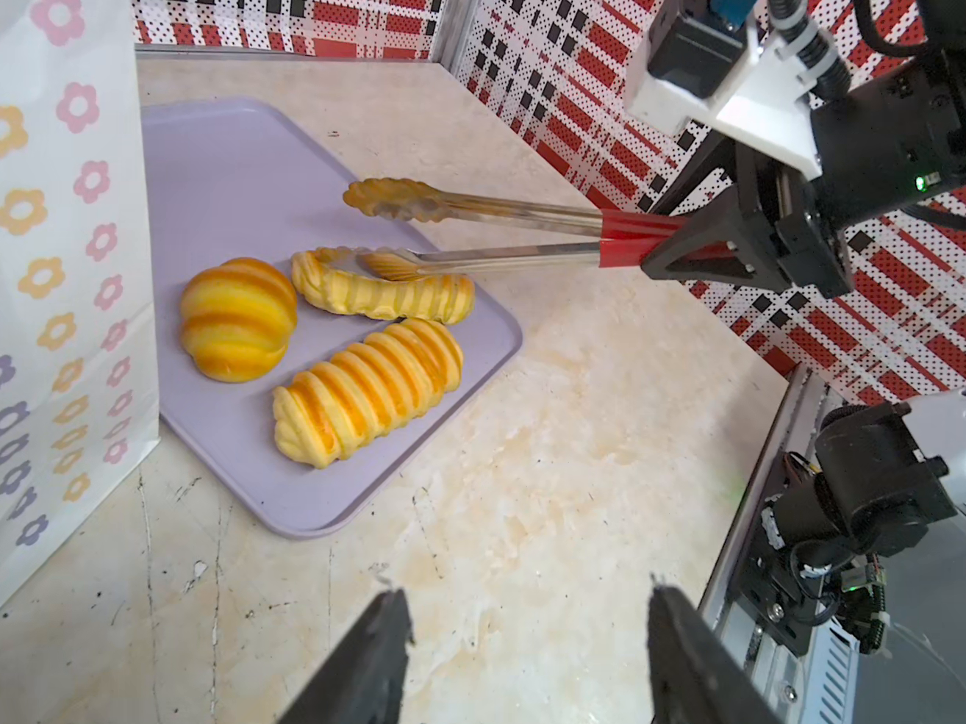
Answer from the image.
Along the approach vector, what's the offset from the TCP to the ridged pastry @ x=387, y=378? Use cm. 22.8 cm more.
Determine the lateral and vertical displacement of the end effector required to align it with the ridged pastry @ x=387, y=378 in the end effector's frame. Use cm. It's 9.2 cm to the left and 8.8 cm down in the gripper's frame.
